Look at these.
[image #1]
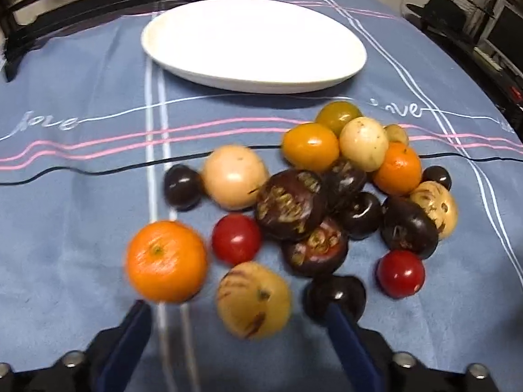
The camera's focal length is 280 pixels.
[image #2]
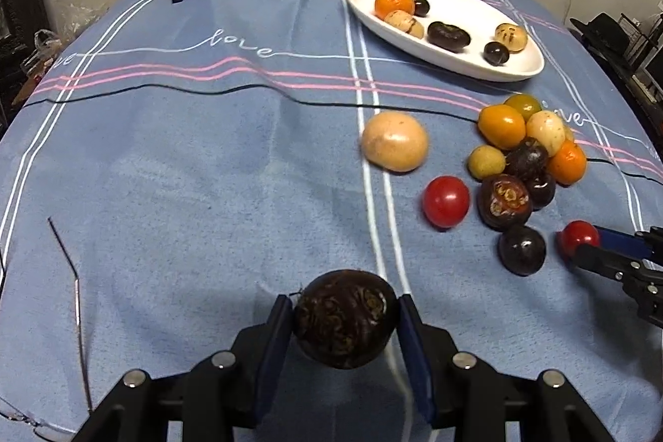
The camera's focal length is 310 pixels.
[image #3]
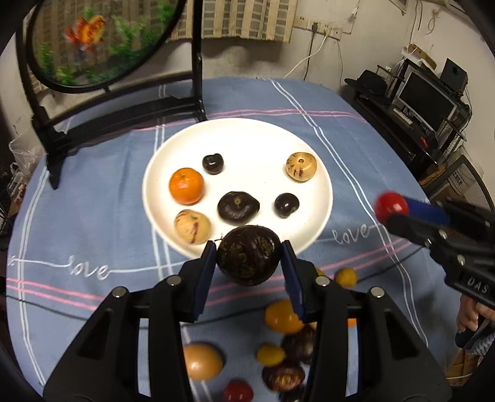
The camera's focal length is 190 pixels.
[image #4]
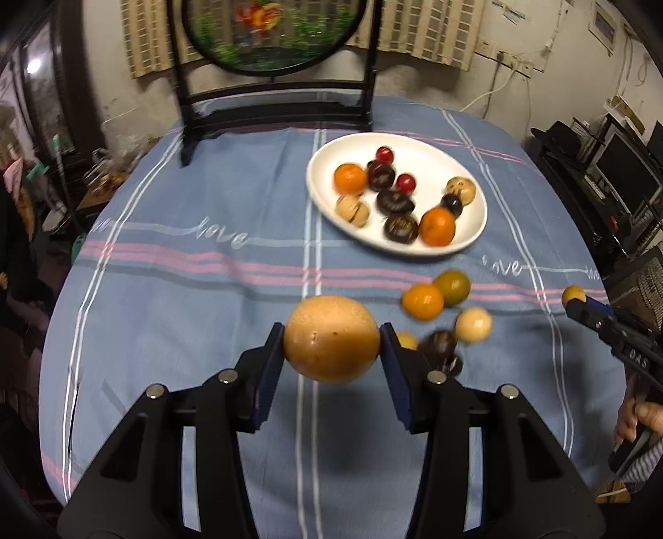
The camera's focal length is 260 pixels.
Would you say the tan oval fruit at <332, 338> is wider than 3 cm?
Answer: yes
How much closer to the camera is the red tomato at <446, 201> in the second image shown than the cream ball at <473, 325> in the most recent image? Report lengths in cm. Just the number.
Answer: 4.2
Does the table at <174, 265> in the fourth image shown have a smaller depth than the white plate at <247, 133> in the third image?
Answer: yes
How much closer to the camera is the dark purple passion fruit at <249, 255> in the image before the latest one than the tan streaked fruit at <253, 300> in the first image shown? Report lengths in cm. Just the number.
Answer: 2.4
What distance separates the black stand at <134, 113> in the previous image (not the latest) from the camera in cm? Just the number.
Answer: 29.3
